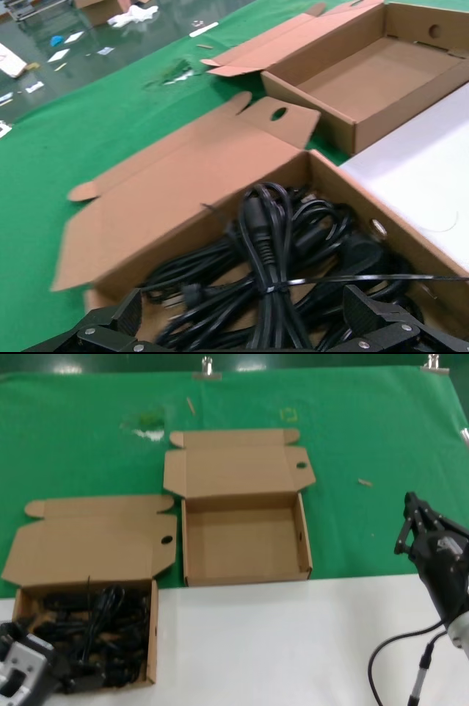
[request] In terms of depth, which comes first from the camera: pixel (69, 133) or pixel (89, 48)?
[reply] pixel (69, 133)
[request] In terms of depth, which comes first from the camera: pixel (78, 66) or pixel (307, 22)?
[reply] pixel (307, 22)
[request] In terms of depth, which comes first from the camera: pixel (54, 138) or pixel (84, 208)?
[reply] pixel (84, 208)
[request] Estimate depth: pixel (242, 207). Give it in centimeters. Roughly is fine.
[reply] 25
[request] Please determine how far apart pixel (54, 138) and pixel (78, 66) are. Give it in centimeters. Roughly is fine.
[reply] 307
